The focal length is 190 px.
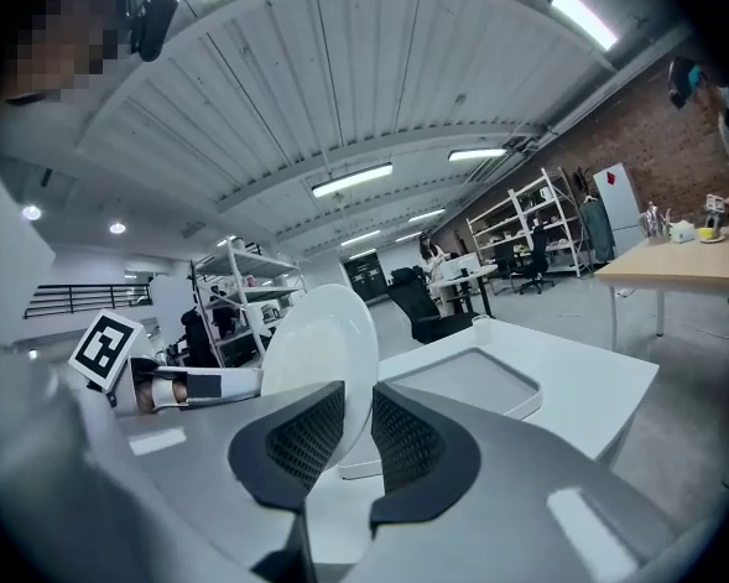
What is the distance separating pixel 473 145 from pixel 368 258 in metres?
3.501

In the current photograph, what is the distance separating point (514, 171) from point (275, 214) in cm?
513.9

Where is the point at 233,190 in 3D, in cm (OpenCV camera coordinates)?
(-174.3, -136.3, 199.7)

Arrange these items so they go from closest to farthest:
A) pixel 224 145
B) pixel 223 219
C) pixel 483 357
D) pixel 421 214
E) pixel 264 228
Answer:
pixel 483 357, pixel 224 145, pixel 223 219, pixel 264 228, pixel 421 214

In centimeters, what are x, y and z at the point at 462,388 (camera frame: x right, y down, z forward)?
(20.9, 20.5, 34.3)

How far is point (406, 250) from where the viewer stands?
504.1 cm

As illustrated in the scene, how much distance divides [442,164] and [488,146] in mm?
933

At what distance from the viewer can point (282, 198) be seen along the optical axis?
271.2cm

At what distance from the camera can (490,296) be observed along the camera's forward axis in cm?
342.4

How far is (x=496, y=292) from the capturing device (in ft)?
11.364

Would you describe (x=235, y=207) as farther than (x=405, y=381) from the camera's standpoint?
Yes

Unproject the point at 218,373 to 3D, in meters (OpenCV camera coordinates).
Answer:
(-0.122, 0.068, 0.124)

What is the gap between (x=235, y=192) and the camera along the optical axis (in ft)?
6.760

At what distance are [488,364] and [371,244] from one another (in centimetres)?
465.5

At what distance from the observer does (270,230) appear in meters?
3.631

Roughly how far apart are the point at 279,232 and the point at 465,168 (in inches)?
175.65

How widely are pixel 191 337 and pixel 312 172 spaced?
2484mm

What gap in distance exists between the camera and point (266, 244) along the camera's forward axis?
359.1cm

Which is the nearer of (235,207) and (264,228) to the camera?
(235,207)

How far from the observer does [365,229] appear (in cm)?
476.1

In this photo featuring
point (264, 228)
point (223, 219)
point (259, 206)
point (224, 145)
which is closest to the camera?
point (224, 145)

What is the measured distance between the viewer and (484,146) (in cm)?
248.1

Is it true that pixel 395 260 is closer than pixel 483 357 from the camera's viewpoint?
No
